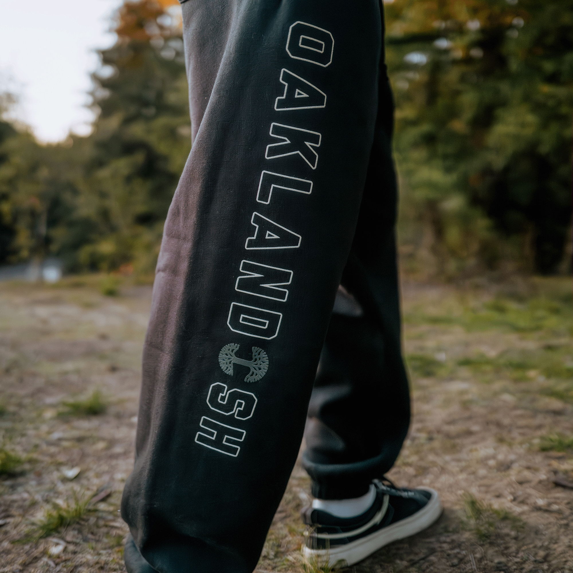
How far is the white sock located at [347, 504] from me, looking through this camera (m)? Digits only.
1.36

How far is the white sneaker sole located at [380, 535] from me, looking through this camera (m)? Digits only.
1.38

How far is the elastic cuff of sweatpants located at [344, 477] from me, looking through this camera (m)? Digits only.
1.32

